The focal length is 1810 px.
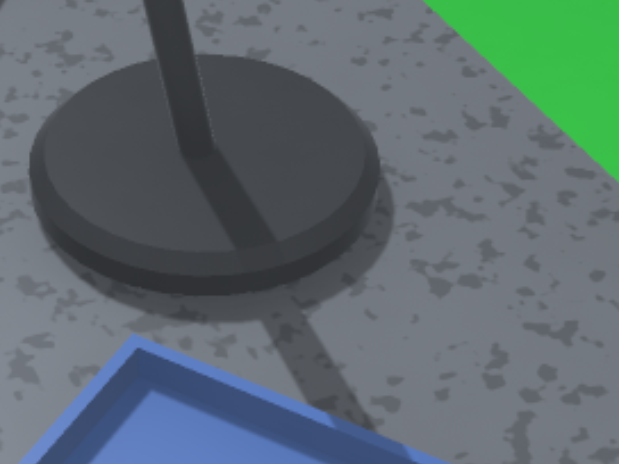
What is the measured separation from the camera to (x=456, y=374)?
1.712 feet

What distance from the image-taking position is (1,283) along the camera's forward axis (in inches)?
21.35

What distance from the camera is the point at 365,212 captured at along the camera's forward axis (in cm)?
55.6

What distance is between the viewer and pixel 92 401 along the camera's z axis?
0.488 meters

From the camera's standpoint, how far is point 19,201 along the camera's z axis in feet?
1.876

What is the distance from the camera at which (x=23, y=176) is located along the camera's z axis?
582mm

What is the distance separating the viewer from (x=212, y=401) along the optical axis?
1.645ft

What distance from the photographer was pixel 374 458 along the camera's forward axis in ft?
1.583
